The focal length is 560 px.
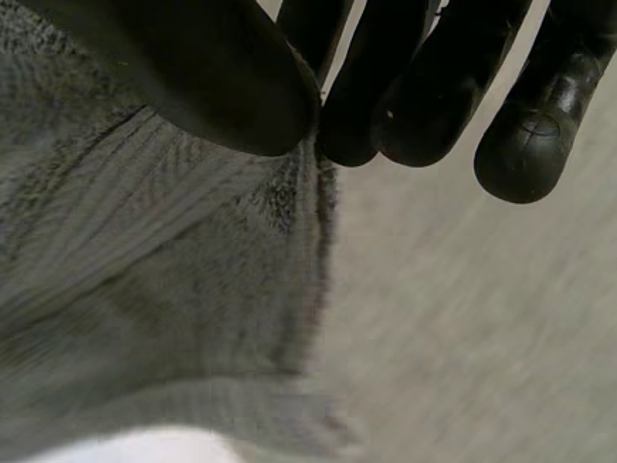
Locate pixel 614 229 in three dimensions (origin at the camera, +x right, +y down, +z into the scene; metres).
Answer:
(0.374, -0.002, 0.659)

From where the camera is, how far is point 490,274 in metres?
0.686

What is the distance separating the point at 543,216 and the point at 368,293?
0.238m

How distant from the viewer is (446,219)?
0.693 meters

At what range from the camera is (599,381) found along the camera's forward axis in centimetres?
66.9

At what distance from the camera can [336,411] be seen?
2.379 ft

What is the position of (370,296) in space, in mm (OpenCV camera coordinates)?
(80, 82, 712)

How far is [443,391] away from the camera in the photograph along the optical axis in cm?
70.1

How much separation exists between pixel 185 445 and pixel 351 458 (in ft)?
0.685

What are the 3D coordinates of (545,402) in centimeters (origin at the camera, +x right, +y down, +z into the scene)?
(29.3, 21.1, 68.0)

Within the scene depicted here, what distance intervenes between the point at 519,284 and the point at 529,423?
173mm

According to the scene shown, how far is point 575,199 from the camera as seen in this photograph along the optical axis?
666 millimetres

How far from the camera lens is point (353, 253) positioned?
2.344 feet

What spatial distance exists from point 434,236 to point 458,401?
20.8 cm

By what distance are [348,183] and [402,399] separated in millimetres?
282

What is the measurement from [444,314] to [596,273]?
0.192 meters

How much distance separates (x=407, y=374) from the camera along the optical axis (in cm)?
70.8

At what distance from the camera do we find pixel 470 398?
695 millimetres
